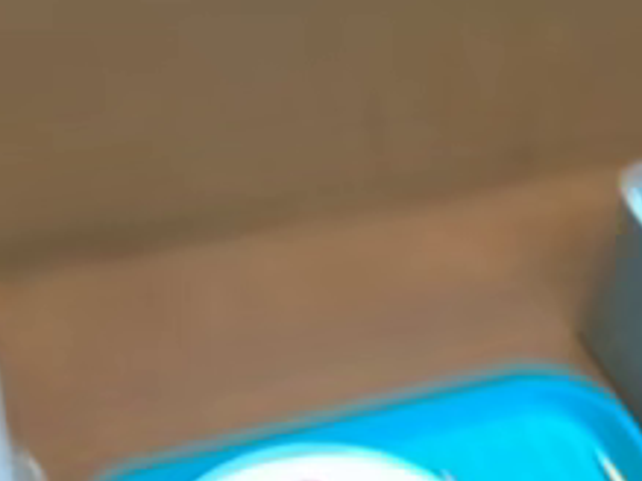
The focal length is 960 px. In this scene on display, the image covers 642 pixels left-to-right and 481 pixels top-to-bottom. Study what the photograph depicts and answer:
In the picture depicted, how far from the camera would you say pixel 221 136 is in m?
0.609

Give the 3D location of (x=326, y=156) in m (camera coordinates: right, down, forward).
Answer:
(0.002, -0.056, 0.643)

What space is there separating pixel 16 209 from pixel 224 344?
0.534 ft

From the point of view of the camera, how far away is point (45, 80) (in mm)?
550

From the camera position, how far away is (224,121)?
1.977 feet

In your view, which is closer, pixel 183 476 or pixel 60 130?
pixel 183 476

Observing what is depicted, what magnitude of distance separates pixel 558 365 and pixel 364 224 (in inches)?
6.57

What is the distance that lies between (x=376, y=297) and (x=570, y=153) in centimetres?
19.4

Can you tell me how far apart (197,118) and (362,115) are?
0.356 feet

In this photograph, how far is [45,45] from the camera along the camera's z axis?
53.5 centimetres

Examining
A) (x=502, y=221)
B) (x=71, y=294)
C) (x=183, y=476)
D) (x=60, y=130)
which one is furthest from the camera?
(x=502, y=221)

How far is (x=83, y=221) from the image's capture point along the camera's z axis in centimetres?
62.6

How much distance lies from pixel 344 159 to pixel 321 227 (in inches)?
1.97

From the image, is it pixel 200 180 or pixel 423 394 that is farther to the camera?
pixel 200 180

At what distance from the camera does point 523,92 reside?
2.137 ft

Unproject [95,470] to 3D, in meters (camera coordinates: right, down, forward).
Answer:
(-0.124, 0.125, 0.510)

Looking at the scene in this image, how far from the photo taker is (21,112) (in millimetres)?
560

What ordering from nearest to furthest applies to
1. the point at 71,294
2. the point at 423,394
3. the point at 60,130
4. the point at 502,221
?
1. the point at 423,394
2. the point at 60,130
3. the point at 71,294
4. the point at 502,221

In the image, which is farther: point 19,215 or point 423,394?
point 19,215

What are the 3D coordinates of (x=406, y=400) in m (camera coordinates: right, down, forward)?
(0.045, 0.088, 0.529)

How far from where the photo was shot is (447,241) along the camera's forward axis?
2.143ft

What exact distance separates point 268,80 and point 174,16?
0.075 meters

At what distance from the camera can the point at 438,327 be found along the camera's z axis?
59.4cm
